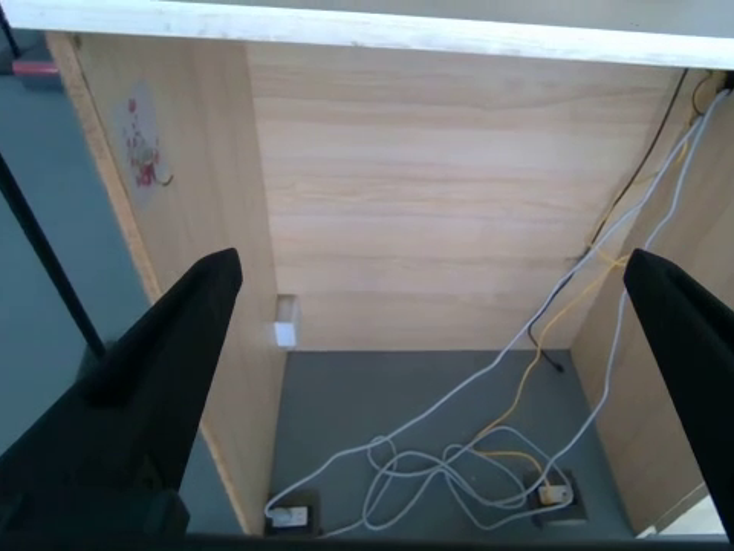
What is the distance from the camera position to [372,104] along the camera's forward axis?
889mm

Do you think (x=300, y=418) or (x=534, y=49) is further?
(x=300, y=418)

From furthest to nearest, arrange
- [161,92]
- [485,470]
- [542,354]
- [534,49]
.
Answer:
[542,354]
[485,470]
[161,92]
[534,49]

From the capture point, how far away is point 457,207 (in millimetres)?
1047

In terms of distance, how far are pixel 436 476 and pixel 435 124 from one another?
755 millimetres

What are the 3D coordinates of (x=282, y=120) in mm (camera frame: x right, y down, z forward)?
(-141, -260, 902)

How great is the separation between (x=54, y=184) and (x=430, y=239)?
135.5 cm

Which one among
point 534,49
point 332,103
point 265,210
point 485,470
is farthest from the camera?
point 485,470

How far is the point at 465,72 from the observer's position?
0.86 metres

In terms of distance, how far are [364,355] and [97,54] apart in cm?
107.4

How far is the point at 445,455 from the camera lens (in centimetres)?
118.3

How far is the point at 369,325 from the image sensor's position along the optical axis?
50.80 inches

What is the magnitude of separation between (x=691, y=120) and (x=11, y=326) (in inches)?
65.24

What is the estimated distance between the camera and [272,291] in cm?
111.3

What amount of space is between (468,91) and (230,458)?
2.297 ft

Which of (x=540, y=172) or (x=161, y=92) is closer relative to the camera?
(x=161, y=92)

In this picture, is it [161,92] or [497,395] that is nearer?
[161,92]

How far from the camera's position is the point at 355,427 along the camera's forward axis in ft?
4.02

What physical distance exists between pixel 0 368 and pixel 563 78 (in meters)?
1.46

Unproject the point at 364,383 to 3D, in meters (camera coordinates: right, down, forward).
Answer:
(-0.002, 0.275, 1.297)

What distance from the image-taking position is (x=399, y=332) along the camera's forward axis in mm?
1316

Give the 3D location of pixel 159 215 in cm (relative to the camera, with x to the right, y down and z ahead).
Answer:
(-17.5, -5.0, 45.8)

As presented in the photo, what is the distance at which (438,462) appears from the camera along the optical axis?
45.97 inches
